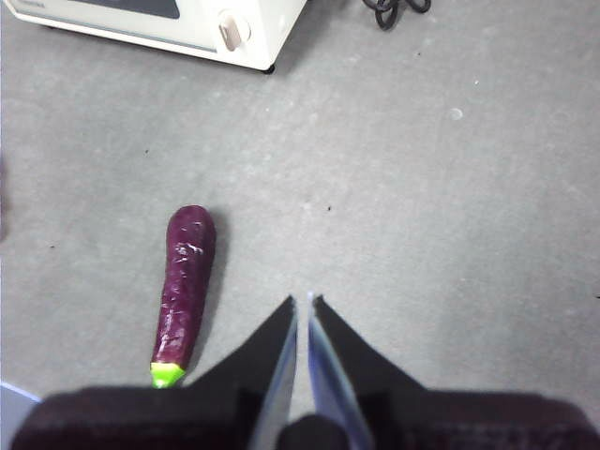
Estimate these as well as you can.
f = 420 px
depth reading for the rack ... Not found
closest to lens, the spot at (116, 107) or the spot at (531, 206) ... The spot at (531, 206)
